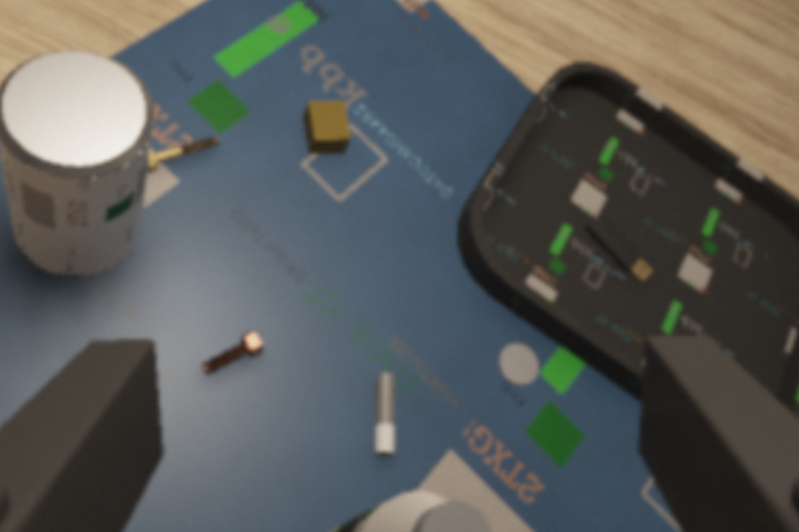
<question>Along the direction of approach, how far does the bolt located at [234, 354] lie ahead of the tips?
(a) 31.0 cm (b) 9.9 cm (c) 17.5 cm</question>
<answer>(a)</answer>
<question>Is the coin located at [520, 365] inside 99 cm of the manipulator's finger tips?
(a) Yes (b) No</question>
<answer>(a)</answer>
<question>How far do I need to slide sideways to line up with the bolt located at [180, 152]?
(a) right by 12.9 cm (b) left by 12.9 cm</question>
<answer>(b)</answer>
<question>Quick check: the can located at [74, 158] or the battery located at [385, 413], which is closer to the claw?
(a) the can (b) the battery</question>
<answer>(a)</answer>
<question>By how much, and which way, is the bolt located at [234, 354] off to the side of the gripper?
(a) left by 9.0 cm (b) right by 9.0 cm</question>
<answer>(a)</answer>
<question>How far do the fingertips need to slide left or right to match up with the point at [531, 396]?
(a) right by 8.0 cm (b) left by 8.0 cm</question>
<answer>(a)</answer>
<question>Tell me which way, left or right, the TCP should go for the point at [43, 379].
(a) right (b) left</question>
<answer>(b)</answer>
